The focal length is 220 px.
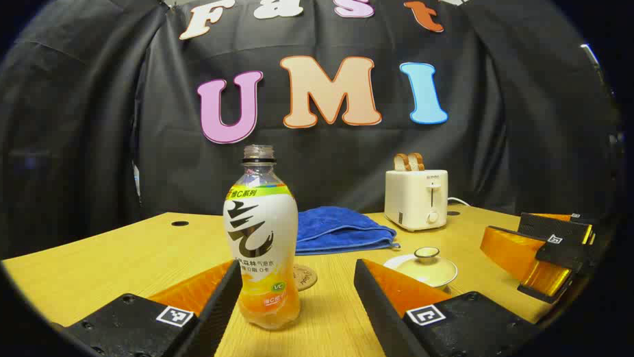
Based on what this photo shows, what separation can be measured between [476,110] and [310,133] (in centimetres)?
66.5

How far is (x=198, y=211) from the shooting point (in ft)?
2.355

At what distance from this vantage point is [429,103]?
0.703 meters

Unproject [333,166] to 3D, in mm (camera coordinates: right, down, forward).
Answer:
(55, -45, 706)

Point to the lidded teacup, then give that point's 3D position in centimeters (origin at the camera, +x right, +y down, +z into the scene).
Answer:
(426, 266), at (11.2, 10.1, 18.5)

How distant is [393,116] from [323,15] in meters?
0.583

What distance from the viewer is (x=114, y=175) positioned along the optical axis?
1.952 feet

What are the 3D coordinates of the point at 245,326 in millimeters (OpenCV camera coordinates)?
(-68, 173, 166)

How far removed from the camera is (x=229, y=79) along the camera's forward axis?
705 millimetres

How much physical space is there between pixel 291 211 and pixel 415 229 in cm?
39.9

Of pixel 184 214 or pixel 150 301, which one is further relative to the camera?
pixel 184 214

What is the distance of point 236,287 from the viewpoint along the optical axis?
0.121 m

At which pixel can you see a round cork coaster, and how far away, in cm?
[305,277], 28.4 cm

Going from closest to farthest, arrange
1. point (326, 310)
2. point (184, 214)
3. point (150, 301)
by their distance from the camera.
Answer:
point (150, 301), point (326, 310), point (184, 214)

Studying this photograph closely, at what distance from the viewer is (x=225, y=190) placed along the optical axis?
726 mm

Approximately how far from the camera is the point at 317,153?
2.308 ft

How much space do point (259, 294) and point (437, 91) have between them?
90.8 centimetres

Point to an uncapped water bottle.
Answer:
[261,245]

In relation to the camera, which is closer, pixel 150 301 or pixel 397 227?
pixel 150 301

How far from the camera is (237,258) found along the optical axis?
0.153 m
